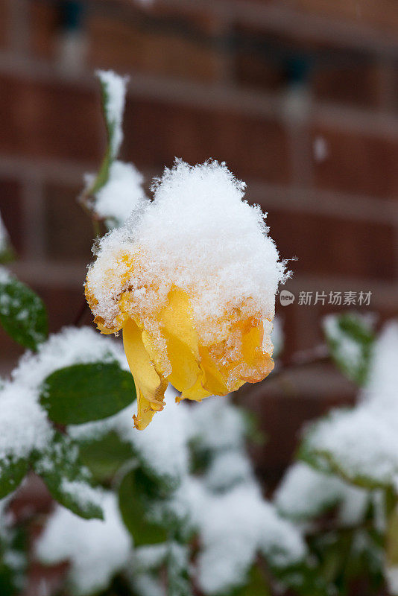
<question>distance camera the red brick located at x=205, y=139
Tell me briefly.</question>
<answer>Measured from the camera, the red brick located at x=205, y=139 is 125.9 centimeters away.</answer>
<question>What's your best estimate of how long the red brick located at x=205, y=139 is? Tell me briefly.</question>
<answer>In real life, the red brick located at x=205, y=139 is about 18.2 centimeters long.</answer>
